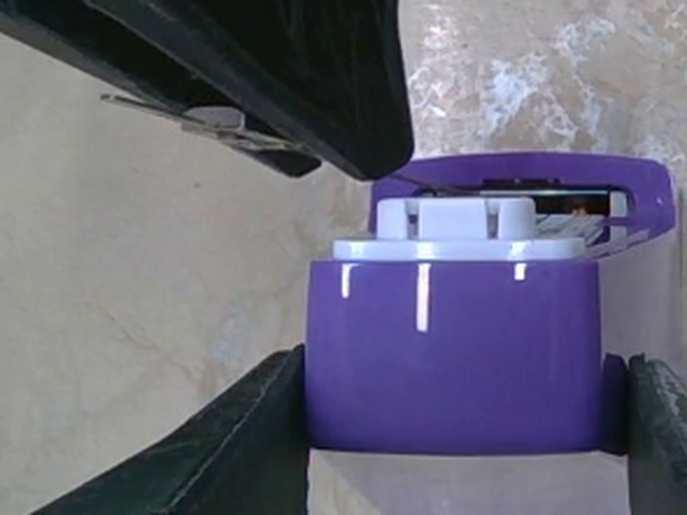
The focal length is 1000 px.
Let me check the distance from the spot at (59, 33) to the spot at (10, 490). [m] 0.277 m
how far is it the spot at (126, 427) to the spot at (399, 381)
[m] 0.279 m
depth of the spot at (59, 33)
[m] 0.171 m
Guess how far the spot at (399, 381) is from the lens. [m] 0.127 m
